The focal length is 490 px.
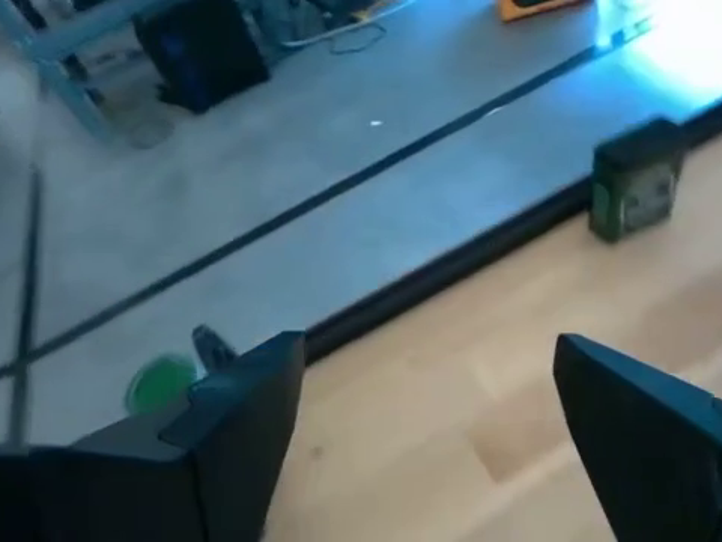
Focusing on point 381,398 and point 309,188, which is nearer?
point 381,398

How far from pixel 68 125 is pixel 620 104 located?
2967mm

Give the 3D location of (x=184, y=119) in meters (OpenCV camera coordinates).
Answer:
(-0.923, -0.792, 2.595)

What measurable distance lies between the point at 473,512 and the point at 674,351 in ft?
0.553

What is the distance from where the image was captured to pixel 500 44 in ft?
7.315

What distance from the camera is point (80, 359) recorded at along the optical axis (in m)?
1.674

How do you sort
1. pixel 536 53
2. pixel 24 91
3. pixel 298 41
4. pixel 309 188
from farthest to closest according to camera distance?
pixel 24 91 > pixel 298 41 > pixel 536 53 > pixel 309 188

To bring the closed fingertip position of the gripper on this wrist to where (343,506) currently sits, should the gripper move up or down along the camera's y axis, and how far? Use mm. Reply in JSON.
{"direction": "down", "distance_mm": 132}

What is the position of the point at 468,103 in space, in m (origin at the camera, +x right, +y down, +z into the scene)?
(0.444, -0.689, 1.988)

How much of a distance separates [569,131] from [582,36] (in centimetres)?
69.0

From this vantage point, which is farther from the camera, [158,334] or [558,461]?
[158,334]

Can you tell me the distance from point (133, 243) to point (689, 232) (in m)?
2.043

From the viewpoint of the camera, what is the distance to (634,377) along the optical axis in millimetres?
80

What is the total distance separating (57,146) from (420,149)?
217.4 cm

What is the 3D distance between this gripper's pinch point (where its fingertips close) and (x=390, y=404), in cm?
25.0

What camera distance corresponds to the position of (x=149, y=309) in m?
1.731

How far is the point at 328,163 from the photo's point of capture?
1.997 metres

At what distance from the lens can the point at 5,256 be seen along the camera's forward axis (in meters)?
2.241

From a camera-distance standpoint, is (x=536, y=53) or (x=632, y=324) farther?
(x=536, y=53)

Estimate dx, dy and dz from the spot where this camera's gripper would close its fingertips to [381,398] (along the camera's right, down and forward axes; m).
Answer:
(0.000, 0.072, 0.244)

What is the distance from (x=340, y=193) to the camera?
6.083 feet

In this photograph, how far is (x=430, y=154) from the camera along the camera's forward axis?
1.844m

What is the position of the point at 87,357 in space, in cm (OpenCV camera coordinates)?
(-91.7, 29.2, 166.9)

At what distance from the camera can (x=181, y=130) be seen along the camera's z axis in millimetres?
2534

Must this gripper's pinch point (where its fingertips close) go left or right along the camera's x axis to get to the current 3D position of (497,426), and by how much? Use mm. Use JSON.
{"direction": "right", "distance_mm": 75}

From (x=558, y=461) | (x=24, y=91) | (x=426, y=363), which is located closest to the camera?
(x=558, y=461)

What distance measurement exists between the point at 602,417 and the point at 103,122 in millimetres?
3269
